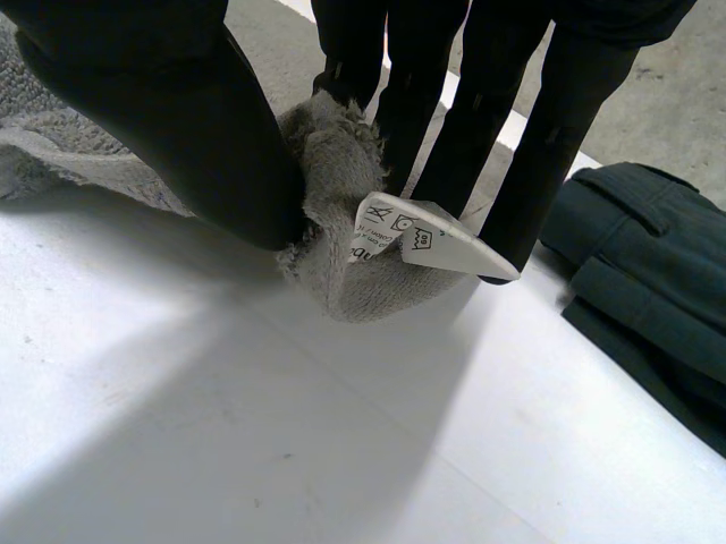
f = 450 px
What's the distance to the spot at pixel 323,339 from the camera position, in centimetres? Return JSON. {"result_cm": 15.6}
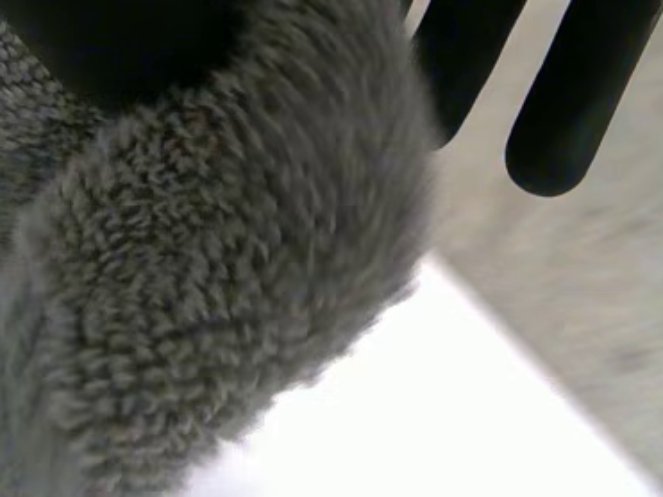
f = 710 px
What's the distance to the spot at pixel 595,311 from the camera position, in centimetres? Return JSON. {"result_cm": 67.4}
